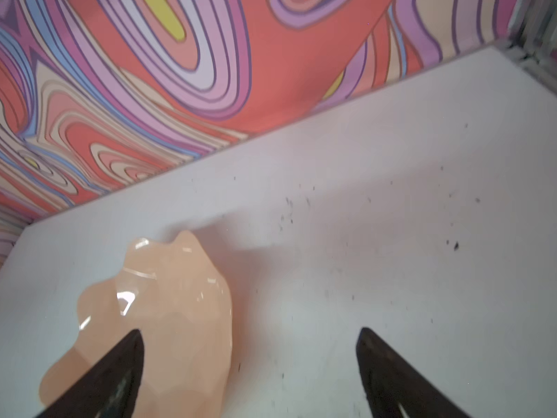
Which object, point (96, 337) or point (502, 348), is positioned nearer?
point (502, 348)

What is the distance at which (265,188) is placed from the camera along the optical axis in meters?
0.36

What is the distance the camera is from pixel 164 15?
316 millimetres

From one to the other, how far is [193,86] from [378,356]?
43.7 cm

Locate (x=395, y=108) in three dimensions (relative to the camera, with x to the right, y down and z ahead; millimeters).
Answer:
(163, -134, 358)

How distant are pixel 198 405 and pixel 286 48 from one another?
44.4 cm

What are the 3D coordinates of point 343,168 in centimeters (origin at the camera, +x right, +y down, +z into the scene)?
(8.6, -5.3, 33.7)

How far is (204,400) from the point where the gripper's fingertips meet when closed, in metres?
0.18

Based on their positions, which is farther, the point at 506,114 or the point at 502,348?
the point at 506,114

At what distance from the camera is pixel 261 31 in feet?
1.13

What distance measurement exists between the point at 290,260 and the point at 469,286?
0.541ft

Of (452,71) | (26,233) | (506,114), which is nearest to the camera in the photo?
(506,114)

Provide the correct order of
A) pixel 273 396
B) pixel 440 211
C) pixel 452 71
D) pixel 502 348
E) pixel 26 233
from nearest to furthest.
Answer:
pixel 502 348
pixel 273 396
pixel 440 211
pixel 452 71
pixel 26 233

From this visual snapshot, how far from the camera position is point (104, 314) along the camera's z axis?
0.965 feet

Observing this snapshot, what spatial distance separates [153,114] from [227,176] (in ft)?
0.63

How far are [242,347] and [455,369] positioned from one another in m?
0.19

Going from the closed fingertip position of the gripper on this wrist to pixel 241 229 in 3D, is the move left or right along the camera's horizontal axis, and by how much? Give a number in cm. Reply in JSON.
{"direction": "left", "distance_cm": 4.2}

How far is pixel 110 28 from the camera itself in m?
0.32

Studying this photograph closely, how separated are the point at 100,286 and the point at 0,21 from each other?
0.40m

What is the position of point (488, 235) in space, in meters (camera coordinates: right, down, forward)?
(0.191, 0.023, 0.245)

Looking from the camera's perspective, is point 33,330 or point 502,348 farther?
point 33,330

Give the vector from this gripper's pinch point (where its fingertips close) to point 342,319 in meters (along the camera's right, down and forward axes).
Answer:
(0.076, 0.054, 0.151)

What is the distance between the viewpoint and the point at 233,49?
0.36 m

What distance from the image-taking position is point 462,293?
228 millimetres

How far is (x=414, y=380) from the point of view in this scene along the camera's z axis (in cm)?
7.2

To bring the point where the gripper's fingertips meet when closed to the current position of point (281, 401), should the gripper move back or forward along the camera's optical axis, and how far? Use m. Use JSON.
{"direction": "forward", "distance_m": 0.131}

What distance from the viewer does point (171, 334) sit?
28.6cm
